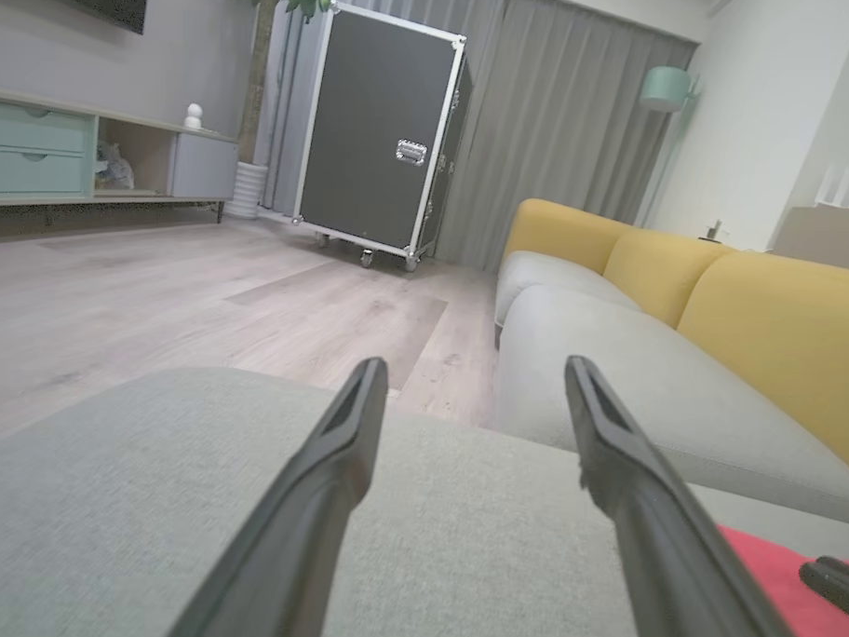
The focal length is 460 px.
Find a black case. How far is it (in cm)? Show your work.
Position in the image: (379, 130)
Opposite edges: (356, 244), (408, 21)
Span in the image = √((408 - 356)² + (244 - 21)²) = 229 px
True span ≈ 117.8 cm
Depth = focal length × true span / span in the image = 460 × 117.8 / 229 = 236.6 cm
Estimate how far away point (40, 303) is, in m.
1.20
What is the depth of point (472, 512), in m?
0.32
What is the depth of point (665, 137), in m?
3.40
